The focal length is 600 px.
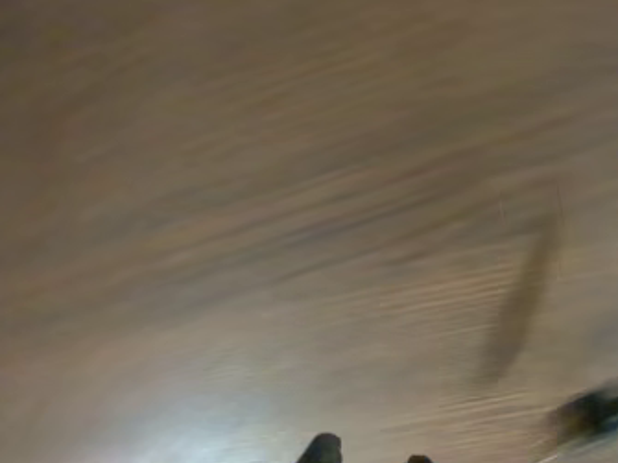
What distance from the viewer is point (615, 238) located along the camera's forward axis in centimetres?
18.4

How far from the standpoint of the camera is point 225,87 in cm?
21.0

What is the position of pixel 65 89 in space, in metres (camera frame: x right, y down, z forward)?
(-0.085, -0.050, 0.227)

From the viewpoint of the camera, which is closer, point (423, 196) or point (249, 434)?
point (423, 196)

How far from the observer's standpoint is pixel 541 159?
0.186 m

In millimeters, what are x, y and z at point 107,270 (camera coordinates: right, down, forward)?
(-75, 15, 236)

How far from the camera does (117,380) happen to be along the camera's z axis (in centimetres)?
24.5

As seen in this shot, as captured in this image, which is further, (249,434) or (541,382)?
(249,434)

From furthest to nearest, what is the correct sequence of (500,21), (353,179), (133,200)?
(133,200), (353,179), (500,21)

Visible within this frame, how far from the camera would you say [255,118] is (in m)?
0.209

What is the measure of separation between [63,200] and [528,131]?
16.9cm

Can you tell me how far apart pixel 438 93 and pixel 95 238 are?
0.137 m

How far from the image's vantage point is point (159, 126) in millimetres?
219

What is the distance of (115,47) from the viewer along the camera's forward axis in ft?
0.716

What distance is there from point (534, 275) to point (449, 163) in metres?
0.047

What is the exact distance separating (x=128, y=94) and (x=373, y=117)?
87mm

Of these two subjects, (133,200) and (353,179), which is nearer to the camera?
(353,179)

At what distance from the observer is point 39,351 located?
0.828 ft

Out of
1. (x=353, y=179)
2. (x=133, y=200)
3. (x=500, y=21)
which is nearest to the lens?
(x=500, y=21)

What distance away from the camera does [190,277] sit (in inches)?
8.96

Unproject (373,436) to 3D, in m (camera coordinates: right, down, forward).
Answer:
(0.024, 0.077, 0.220)

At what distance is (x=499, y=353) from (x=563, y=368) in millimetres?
23

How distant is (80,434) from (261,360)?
8.9 cm
